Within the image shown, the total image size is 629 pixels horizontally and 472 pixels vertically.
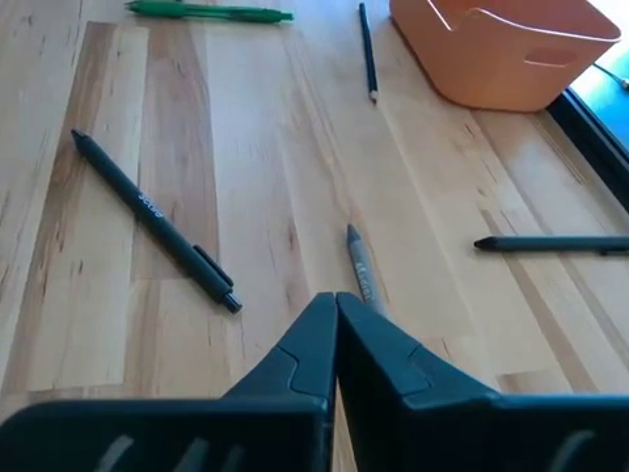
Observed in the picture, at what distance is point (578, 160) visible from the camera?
0.370m

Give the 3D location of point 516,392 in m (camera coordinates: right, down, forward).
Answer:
(0.102, 0.079, 0.216)

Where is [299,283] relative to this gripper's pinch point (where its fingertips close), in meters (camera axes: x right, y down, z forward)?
(-0.015, 0.006, 0.112)

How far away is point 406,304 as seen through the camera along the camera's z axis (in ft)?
0.759

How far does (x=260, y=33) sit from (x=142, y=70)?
11.6cm

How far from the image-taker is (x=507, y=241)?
0.274 metres

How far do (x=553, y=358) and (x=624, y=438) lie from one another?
0.755 feet

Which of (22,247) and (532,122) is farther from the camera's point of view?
(532,122)

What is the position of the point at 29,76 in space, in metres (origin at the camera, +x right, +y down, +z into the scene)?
(-0.181, -0.101, 0.261)

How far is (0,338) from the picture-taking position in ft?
0.549

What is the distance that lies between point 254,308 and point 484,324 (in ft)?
0.417

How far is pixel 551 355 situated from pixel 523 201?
123 mm

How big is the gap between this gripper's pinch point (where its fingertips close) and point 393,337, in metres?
0.031

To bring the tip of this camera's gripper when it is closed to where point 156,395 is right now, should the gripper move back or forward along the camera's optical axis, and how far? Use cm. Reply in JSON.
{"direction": "forward", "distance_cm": 6.1}

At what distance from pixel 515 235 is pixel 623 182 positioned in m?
0.132

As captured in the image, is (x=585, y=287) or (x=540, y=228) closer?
(x=585, y=287)

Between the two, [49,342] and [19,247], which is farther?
[19,247]

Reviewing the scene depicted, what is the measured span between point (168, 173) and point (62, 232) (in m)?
0.066

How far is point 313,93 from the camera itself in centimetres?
32.9

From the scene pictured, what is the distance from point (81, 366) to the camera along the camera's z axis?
169 mm

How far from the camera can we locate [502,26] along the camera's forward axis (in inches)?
12.10

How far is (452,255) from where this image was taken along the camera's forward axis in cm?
26.3

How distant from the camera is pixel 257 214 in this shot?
24.2cm

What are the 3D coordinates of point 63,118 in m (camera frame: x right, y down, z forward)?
(-0.151, -0.070, 0.248)

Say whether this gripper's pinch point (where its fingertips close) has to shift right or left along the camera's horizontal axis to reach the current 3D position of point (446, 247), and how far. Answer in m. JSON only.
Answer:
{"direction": "right", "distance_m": 0.075}

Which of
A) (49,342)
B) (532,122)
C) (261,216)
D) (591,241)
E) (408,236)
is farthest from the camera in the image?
(532,122)

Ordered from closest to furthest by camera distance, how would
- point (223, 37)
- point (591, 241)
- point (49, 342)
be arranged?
point (49, 342) < point (591, 241) < point (223, 37)
